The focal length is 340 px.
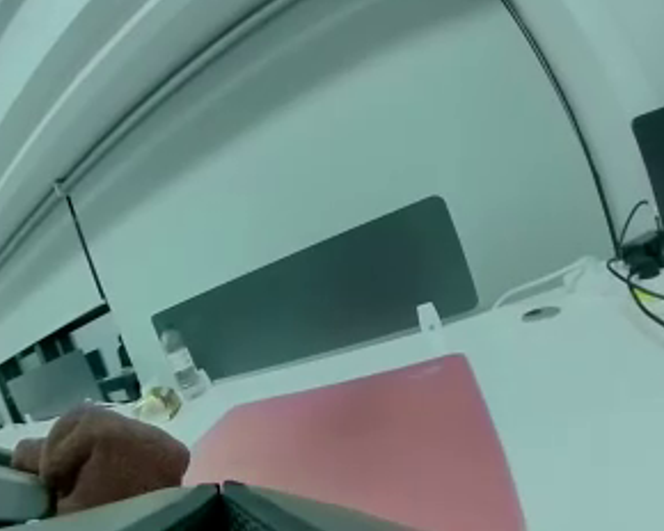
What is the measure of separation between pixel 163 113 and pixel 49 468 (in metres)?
1.325

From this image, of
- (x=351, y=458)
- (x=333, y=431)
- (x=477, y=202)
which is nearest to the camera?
(x=351, y=458)

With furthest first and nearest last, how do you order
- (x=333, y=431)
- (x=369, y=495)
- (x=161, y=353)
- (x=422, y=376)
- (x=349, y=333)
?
(x=161, y=353) > (x=349, y=333) > (x=422, y=376) > (x=333, y=431) > (x=369, y=495)

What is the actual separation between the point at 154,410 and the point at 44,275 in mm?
1357

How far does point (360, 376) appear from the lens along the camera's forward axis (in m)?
0.615

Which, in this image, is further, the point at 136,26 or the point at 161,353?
the point at 161,353

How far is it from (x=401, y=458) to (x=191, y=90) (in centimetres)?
126.8

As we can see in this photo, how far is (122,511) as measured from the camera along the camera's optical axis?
70 millimetres

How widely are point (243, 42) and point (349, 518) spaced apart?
1299 millimetres

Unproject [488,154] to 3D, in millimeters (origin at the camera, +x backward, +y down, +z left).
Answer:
(-934, -293, -422)

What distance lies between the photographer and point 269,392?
68.1 cm

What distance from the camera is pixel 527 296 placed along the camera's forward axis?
716 mm

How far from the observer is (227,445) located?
0.478m

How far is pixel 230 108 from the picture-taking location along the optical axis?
109.0cm

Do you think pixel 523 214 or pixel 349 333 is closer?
pixel 349 333

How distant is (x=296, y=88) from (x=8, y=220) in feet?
5.248

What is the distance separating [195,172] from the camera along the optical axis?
3.741 ft

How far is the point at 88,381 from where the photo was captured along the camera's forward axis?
3.285 ft

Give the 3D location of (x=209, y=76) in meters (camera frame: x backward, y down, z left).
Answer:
(-1.094, -0.670, 0.386)

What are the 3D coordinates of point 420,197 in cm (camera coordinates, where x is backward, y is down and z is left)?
(-98.3, -18.4, -24.2)

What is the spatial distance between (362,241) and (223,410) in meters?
0.458

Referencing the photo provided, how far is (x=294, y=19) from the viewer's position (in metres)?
1.010

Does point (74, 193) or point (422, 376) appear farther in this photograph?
point (74, 193)
